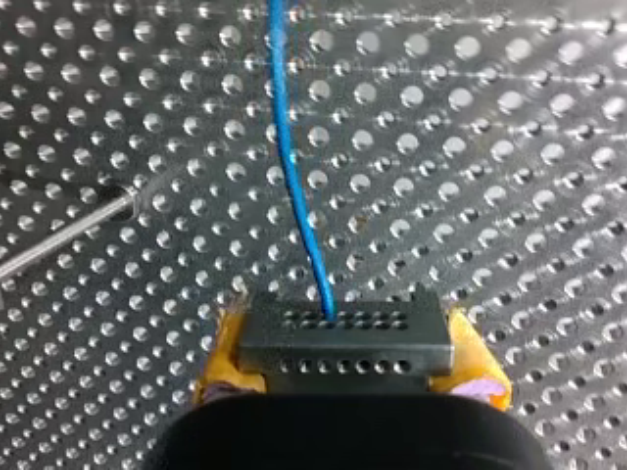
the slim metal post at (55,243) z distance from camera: 25.0 cm
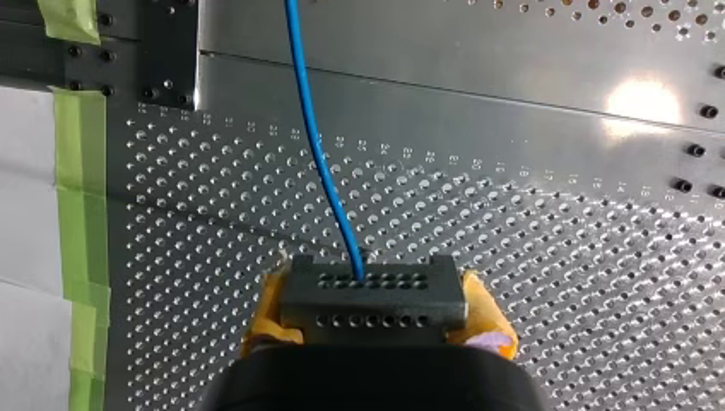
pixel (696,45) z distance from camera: 39.2 cm
